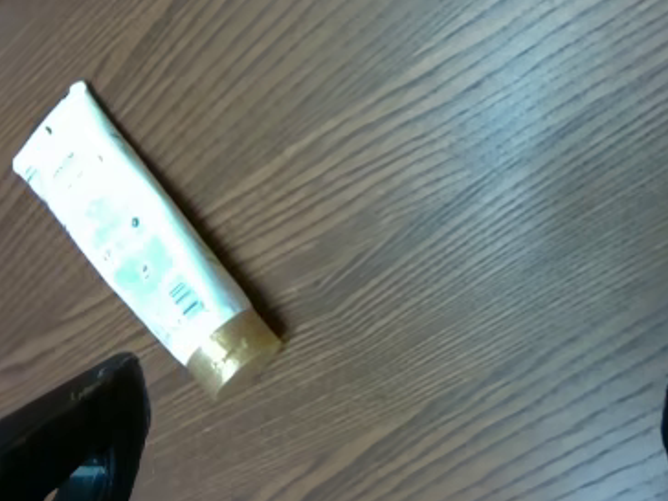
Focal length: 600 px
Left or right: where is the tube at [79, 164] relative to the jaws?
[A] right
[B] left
[B] left
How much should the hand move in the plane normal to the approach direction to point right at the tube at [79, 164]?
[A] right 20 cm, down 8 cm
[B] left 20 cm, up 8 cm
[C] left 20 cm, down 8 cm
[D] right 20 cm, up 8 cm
[C] left 20 cm, down 8 cm
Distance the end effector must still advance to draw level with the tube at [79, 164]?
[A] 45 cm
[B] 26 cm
[B] 26 cm
